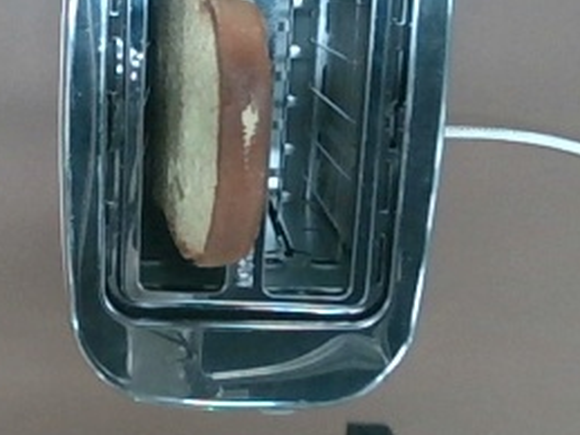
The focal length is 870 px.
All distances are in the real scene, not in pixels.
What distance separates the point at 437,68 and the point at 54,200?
27.4cm

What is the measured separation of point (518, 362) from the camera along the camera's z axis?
1.971ft

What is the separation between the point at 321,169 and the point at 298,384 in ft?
0.352

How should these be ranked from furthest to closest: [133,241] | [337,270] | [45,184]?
1. [45,184]
2. [337,270]
3. [133,241]

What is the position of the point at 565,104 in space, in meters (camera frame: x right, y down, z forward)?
(0.167, -0.071, 0.556)

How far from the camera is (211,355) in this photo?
0.375 meters

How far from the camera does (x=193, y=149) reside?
33.1 cm

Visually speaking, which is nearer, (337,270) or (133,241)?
(133,241)

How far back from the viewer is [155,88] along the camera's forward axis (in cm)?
37.2

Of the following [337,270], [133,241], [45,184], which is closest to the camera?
[133,241]

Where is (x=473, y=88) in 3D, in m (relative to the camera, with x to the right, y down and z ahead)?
(0.110, -0.079, 0.546)

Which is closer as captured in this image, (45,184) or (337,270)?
(337,270)

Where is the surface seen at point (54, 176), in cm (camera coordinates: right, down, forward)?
(-14.5, -2.5, 52.4)

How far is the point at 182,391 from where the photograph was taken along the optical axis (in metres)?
0.377

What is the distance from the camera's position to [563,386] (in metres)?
0.610

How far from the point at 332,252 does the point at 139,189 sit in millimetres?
110

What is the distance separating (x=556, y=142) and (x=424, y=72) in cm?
23.8

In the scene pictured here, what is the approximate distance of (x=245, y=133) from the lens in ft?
0.970

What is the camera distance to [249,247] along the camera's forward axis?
1.056ft

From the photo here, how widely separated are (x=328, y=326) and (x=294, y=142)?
0.103 m

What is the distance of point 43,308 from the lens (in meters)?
0.547

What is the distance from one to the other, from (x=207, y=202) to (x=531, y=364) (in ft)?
1.163
